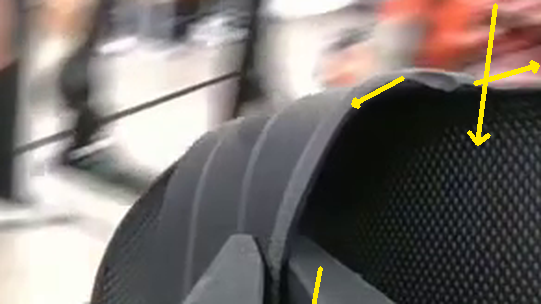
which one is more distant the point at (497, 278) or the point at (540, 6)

The point at (540, 6).

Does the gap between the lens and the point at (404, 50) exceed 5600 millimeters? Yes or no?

No.

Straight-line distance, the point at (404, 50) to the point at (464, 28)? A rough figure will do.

~255 millimeters.

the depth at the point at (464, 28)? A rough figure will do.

~2436 millimeters.

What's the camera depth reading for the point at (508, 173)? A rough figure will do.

~138 millimeters.

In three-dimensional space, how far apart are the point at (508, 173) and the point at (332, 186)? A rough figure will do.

~38 millimeters.

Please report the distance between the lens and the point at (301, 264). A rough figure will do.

~93 millimeters.

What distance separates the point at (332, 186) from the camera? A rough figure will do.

~144 millimeters.

